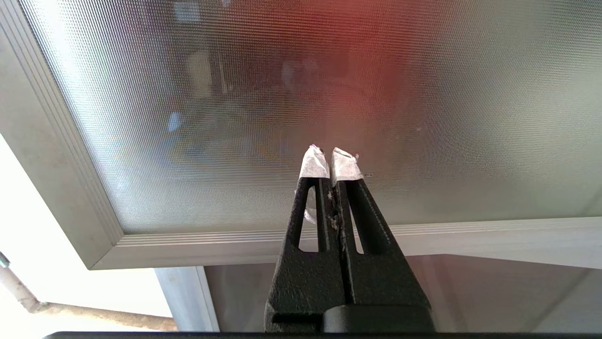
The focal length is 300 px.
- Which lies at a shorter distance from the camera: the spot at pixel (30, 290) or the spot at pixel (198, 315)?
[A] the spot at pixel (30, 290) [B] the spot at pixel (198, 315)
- [B]
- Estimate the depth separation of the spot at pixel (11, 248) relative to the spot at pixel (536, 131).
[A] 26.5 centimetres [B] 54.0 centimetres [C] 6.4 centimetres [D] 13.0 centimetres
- [B]
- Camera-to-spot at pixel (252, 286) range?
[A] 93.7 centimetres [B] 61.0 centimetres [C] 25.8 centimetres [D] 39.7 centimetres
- [D]
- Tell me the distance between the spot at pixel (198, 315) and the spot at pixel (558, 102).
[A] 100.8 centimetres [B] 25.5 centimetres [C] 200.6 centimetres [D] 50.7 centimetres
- [D]
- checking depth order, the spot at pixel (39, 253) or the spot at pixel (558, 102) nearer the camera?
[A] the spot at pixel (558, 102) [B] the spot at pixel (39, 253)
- [A]
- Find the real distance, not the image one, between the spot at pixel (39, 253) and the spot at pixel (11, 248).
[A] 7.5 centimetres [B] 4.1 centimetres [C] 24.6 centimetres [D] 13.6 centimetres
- [A]
